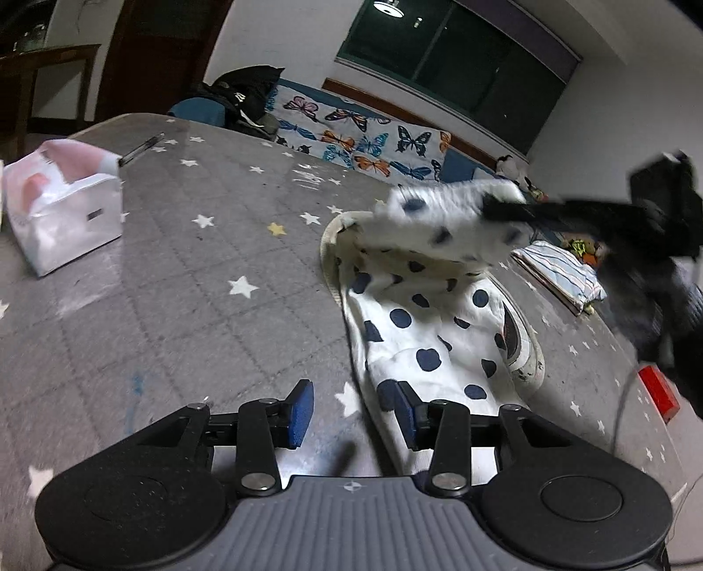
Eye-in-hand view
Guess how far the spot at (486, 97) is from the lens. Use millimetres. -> 2371 millimetres
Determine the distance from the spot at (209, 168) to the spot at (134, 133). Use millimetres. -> 185 millimetres
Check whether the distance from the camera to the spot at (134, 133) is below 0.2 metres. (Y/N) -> N
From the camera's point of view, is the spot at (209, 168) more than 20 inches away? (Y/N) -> N
